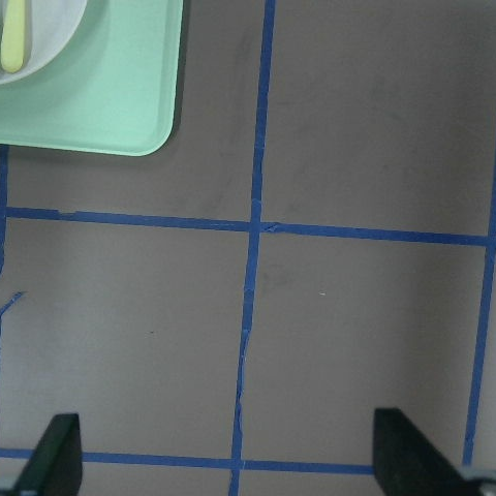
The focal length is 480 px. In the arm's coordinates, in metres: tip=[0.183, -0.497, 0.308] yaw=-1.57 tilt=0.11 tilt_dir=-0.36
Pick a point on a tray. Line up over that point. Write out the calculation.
Tray: at (101, 98)
Where the gripper would land: (191, 307)
Offset right in the picture ≈ -0.082 m
Offset up in the picture ≈ 0.201 m
Picture right, in the arm's axes = (cos(yaw), sin(yaw)) = (cos(-1.57), sin(-1.57)) = (0.001, -1.000)
Picture up, in the arm's axes = (-sin(yaw), cos(yaw)) = (1.000, 0.001)
Move = offset right × picture right + offset up × picture up = -0.082 × (0.001, -1.000) + 0.201 × (1.000, 0.001) = (0.201, 0.082) m
Goal = tip + move = (0.183, -0.497) + (0.201, 0.082) = (0.384, -0.415) m
Length of the move = √(0.201² + 0.082²) = 0.217 m
Already lined up (within 0.02 m)? 0.217 ≥ 0.02, so no
